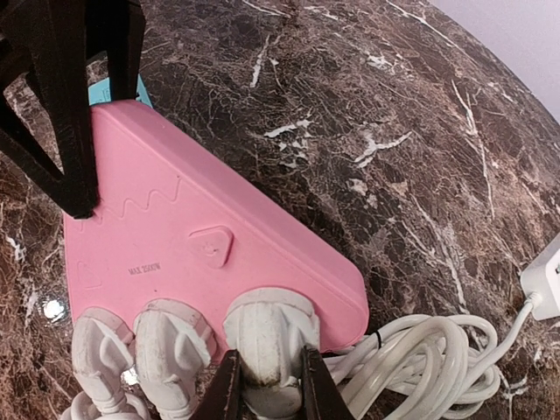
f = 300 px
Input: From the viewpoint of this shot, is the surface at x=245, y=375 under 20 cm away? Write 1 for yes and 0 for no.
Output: 1
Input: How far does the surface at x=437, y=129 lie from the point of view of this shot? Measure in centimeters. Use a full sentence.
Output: From the viewpoint of this photo, the surface at x=437, y=129 is 24.5 cm away.
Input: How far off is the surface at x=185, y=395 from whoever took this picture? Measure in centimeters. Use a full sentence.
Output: The distance between the lens and the surface at x=185, y=395 is 9.1 cm.
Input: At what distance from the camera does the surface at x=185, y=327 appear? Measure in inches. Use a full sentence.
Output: The camera is separated from the surface at x=185, y=327 by 3.9 in.
